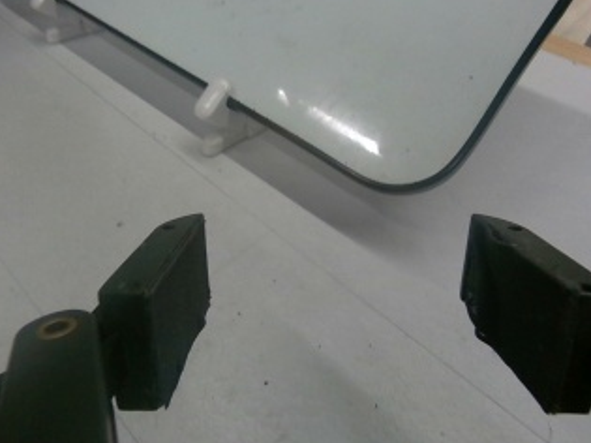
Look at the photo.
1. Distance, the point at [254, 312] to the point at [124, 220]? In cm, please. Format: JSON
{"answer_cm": 7.7}
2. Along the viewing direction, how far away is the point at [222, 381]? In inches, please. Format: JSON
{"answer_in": 5.7}
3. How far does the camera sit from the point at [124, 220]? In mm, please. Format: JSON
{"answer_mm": 188}
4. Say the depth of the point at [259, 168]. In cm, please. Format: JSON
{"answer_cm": 21.7}
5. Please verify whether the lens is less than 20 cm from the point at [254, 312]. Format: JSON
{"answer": true}
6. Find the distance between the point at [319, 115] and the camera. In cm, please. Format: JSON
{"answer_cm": 18.4}
